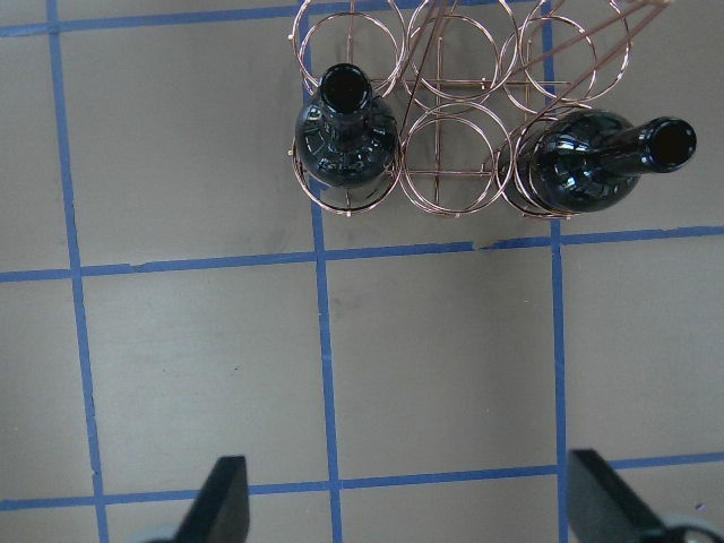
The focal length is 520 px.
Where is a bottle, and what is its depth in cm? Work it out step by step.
Pixel: (345, 141)
Edges: (301, 160), (384, 100)
Apparent span = √((384 − 301)² + (160 − 100)²) = 102 px
True span ≈ 6.9 cm
Depth = focal length × true span ÷ apparent span = 520 × 6.9 ÷ 102 = 35.2 cm
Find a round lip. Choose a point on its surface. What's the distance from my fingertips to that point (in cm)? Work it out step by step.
Where the fingertips would meet: pixel (404, 465), depth ≈ 16.0 cm
Round lip: pixel (345, 89), depth ≈ 26.4 cm
Ahead = object depth − fingertip depth = 26.4 − 16.0 = 10.4 cm
Right of the fingertips ≈ -2.2 cm
Down from the fingertips ≈ -15.0 cm
Distance = √(ahead² + right² + down²) = √(10.4² + (-2.2)² + (-15.0)²) = 18.4 cm
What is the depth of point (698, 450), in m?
0.548
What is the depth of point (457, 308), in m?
0.533
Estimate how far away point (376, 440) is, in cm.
54.2
